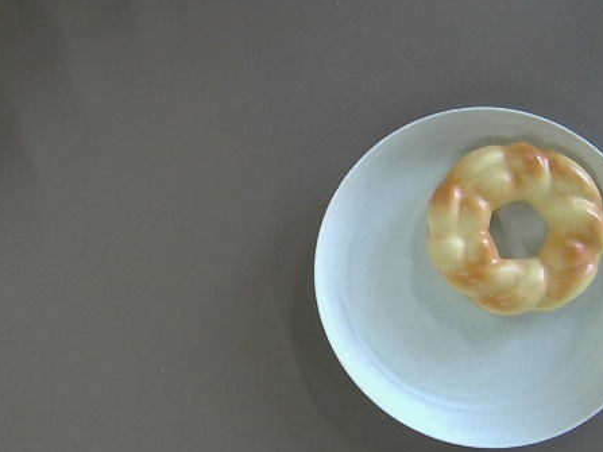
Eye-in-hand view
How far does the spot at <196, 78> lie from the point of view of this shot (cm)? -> 41.6
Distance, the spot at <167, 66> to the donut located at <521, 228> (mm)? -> 249
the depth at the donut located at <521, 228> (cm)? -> 39.9
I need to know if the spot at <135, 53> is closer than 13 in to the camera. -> no
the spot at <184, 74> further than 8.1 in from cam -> yes
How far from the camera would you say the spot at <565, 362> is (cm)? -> 38.5
